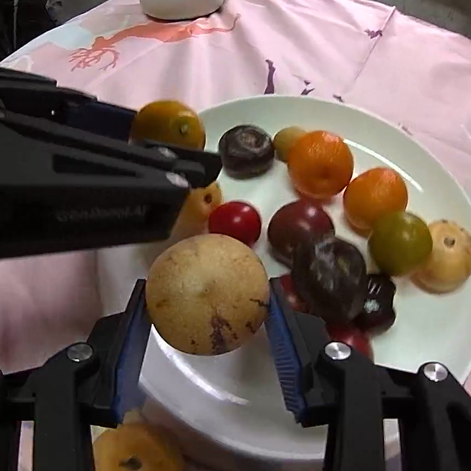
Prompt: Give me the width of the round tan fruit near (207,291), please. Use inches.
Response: ~1.6 in

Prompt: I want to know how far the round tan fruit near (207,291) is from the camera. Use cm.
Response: ~10.1 cm

